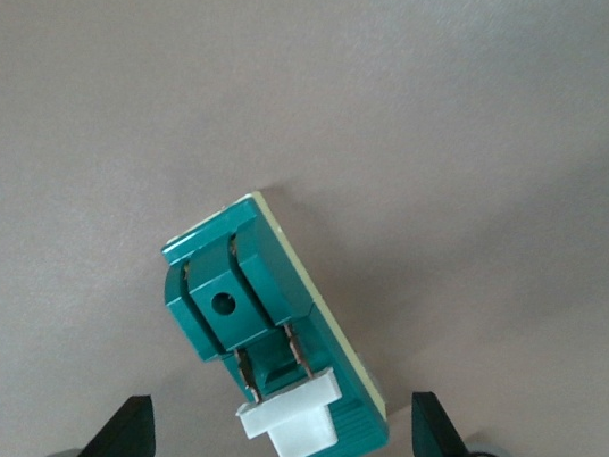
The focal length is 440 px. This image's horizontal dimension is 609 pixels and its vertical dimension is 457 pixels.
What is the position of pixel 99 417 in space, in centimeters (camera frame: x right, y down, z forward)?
(-10.6, 9.8, 22.6)

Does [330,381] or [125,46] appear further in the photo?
[125,46]

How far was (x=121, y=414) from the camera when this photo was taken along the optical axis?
0.436ft

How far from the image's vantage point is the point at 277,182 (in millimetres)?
196

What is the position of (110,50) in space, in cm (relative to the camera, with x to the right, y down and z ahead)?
(-8.4, -7.7, 19.3)

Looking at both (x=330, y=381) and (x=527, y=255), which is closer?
(x=330, y=381)

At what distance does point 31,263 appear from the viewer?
0.21 m

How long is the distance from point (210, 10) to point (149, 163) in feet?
0.23

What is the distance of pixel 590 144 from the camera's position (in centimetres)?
18.0

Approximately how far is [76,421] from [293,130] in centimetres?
18.7

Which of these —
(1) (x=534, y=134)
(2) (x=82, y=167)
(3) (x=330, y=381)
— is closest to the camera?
(3) (x=330, y=381)

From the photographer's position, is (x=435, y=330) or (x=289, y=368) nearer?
(x=289, y=368)

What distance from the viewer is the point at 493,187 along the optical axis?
18.7 cm

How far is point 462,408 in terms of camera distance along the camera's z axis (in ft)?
0.68

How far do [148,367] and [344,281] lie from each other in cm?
10.8

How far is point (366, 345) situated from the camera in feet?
0.67

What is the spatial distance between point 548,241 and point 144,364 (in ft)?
0.65

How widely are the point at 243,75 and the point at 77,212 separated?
10.0 cm

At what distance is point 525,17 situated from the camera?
0.17m

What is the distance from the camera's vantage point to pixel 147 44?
0.626 ft

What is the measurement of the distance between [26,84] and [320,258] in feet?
0.50

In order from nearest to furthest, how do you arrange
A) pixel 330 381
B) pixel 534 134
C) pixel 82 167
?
pixel 330 381 → pixel 534 134 → pixel 82 167

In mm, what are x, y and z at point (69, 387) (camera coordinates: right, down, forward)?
(-121, 82, 224)
